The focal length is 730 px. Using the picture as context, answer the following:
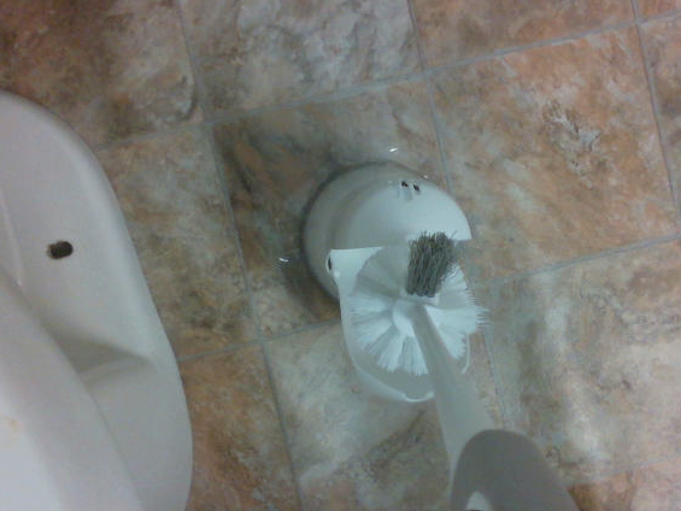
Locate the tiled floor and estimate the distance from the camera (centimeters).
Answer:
(567, 136), 66.4 centimeters

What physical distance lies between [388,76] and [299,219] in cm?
15.2

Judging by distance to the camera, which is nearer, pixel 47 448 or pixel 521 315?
pixel 47 448

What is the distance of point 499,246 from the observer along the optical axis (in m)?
0.663

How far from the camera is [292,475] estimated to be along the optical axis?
0.659 meters

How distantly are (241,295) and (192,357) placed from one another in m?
0.069

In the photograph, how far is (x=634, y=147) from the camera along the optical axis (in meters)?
0.668

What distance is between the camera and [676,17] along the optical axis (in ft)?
2.197

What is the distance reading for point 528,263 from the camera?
2.181 feet

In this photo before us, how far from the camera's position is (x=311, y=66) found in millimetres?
652

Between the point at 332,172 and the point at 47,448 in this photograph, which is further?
the point at 332,172

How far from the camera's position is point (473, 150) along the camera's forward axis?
65.6 cm

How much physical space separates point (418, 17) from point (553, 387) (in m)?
0.357

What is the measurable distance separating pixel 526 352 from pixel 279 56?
0.348 meters

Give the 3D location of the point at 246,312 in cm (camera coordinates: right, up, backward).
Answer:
(-8.4, -5.1, -65.4)

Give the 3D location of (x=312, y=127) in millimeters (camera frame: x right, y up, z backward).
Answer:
(-25, 115, -653)

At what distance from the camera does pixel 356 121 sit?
65.5 centimetres
